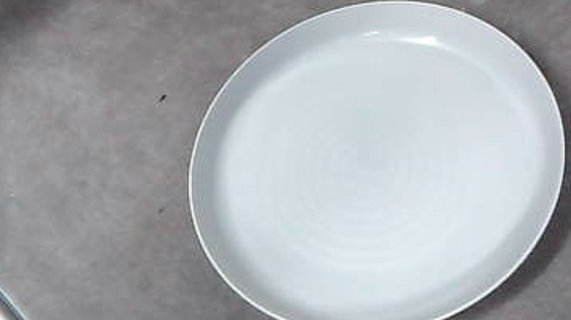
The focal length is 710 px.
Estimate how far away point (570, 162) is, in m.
0.338
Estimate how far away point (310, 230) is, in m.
0.370
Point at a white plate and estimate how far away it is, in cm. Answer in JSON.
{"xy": [379, 156], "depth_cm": 37.2}
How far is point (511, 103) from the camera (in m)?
0.355
